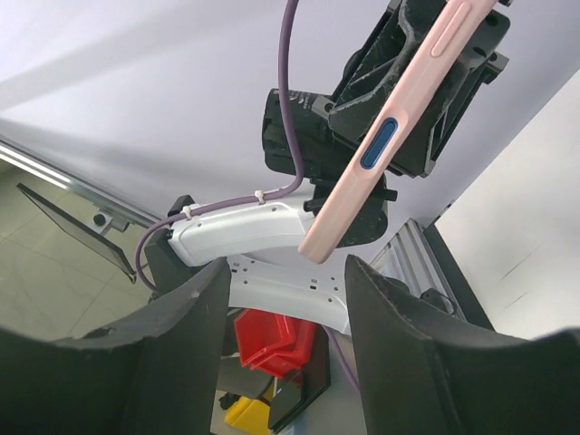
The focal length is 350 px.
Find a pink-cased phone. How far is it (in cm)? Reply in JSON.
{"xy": [458, 22], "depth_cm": 11.0}
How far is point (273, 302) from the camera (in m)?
0.442
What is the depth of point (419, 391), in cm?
6.4
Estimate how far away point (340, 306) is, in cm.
43.8
